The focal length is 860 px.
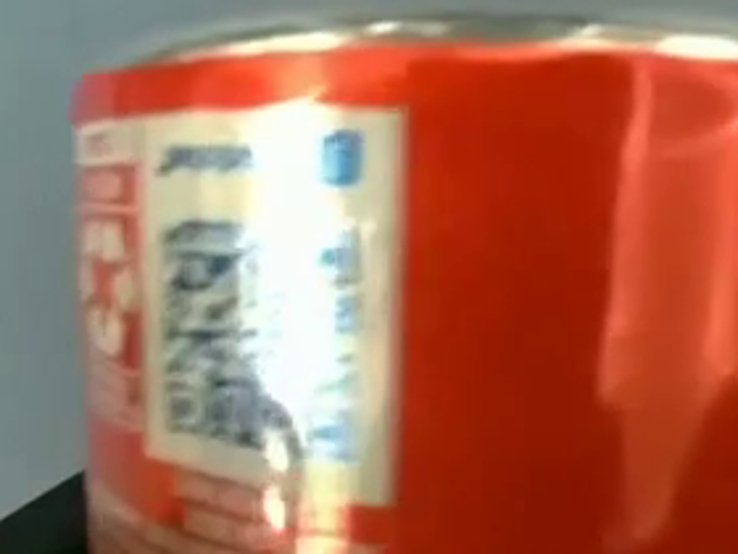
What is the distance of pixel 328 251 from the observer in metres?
0.06

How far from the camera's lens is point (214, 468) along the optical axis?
0.06 metres

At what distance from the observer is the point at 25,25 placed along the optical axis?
104 millimetres

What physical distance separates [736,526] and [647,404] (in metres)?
0.01

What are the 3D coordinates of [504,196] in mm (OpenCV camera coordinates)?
(9, -5, 54)

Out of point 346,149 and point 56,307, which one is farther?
point 56,307

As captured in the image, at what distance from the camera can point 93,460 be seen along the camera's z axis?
7.2cm

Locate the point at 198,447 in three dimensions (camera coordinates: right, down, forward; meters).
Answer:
(-0.012, 0.012, 0.061)

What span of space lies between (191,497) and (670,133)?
0.04 metres

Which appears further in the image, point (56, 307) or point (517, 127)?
point (56, 307)

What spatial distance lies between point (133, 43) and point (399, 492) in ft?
0.23

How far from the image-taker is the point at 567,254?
5.5 centimetres

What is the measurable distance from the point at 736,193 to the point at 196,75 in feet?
0.12

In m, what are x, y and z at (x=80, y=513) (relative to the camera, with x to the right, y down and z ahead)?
(-0.027, 0.022, 0.079)

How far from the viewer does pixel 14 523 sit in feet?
0.25

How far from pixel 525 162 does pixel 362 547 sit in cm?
2.8

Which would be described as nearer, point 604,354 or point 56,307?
point 604,354

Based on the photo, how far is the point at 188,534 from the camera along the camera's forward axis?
6.2 centimetres

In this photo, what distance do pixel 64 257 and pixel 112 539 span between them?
47 mm

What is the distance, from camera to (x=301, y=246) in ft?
0.19

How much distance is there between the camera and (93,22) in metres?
0.10
